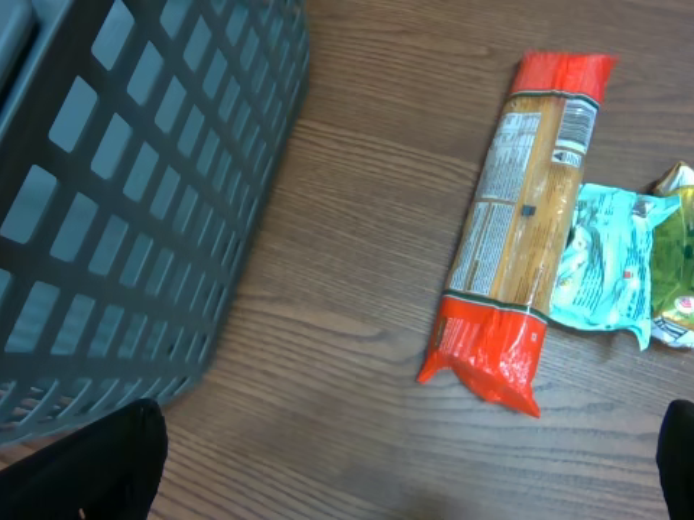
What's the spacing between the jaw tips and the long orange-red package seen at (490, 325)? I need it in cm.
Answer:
23.8
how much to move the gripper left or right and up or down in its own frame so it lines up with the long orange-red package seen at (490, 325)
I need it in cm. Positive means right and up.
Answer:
[6.0, -11.1]
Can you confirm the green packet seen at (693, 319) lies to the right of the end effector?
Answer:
Yep.
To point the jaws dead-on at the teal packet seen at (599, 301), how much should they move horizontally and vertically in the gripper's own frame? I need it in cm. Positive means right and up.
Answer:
[14.0, -10.2]
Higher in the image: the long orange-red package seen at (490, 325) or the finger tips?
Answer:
The long orange-red package seen at (490, 325).
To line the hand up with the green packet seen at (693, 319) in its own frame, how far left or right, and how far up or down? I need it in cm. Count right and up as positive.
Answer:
[19.5, -10.1]
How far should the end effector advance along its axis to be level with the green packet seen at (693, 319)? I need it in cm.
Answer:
19.4
